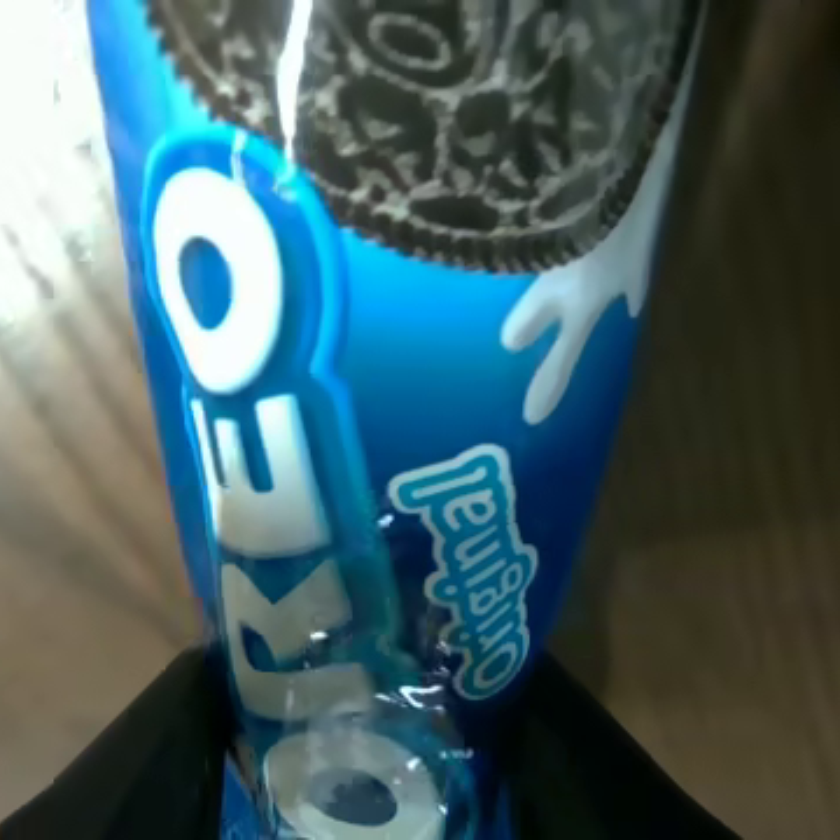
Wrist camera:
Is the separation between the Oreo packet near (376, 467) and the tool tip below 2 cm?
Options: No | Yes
No
